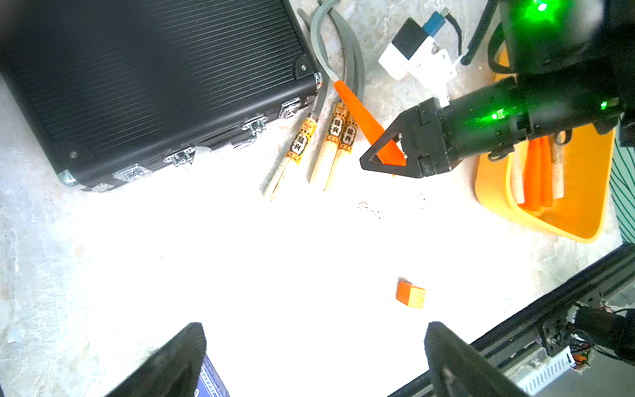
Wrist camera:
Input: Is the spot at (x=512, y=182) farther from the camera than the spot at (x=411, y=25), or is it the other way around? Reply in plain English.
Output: The spot at (x=512, y=182) sits farther back.
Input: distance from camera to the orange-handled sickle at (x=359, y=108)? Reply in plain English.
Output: It's 11.6in away.
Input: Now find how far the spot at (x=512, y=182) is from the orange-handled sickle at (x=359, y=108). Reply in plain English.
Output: They're about 13.6in apart.
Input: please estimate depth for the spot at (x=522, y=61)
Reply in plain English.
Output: The spot at (x=522, y=61) sits about 6.7in away.
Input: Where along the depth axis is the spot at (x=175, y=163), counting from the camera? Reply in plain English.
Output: Somewhere near 9.9in.
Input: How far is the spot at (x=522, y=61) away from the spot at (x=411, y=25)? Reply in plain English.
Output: It comes to 4.2in.
